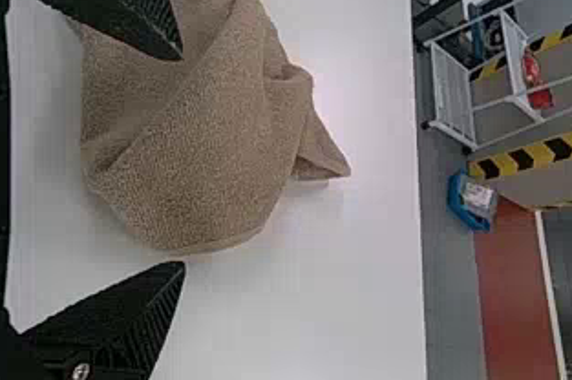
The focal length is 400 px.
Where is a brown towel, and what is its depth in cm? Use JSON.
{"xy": [205, 128], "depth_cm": 25.5}
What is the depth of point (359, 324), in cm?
37.6
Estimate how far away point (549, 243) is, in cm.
281.2
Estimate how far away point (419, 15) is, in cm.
226.1
